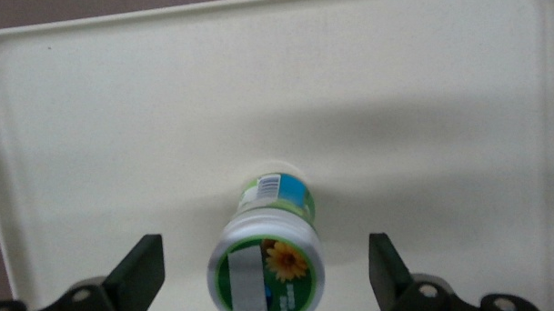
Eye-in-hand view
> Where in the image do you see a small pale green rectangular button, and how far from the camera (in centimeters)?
No small pale green rectangular button in view, so I can't say.
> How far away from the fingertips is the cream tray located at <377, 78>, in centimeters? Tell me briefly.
My estimate: 12.6 centimetres.
